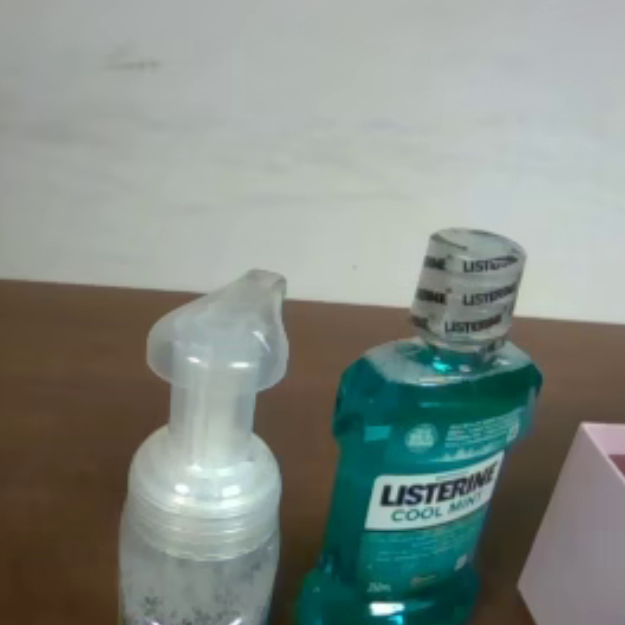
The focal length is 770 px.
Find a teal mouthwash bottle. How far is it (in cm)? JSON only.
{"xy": [439, 389], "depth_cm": 24.7}
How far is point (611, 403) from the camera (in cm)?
53.3
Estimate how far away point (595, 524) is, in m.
0.30
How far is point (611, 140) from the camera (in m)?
0.58
